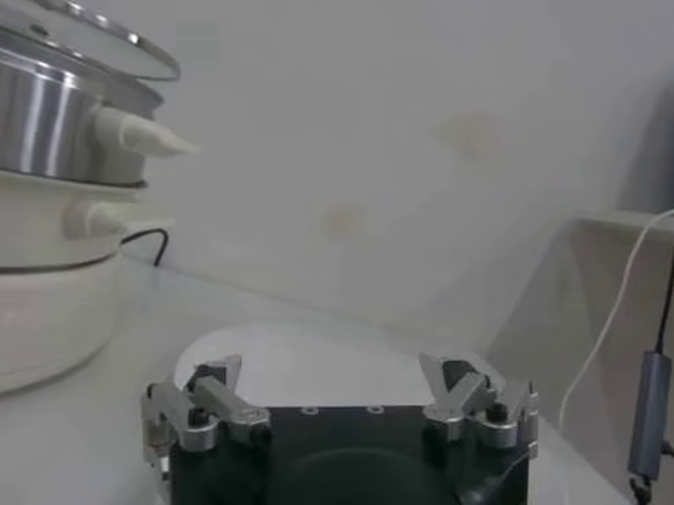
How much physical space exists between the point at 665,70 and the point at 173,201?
768 mm

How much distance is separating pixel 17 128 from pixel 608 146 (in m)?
0.772

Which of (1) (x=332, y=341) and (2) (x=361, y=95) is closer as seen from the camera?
(1) (x=332, y=341)

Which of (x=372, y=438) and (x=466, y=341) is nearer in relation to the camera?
(x=372, y=438)

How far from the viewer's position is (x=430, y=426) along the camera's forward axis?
0.156 m

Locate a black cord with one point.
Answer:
(165,238)

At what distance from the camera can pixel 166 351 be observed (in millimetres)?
414

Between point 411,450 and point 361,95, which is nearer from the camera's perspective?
point 411,450

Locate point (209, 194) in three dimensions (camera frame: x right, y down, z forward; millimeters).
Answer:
(-192, -88, 676)

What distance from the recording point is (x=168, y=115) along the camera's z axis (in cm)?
65.4

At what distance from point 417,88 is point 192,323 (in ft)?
1.523

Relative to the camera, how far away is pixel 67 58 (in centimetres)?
25.3

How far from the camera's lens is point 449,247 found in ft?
2.374

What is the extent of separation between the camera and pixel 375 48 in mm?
669

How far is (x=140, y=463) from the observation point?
10.37 inches

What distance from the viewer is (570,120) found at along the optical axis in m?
0.712

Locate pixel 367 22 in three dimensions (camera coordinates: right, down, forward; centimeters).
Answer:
(4.3, -33.2, 66.2)

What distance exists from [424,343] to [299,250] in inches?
9.42
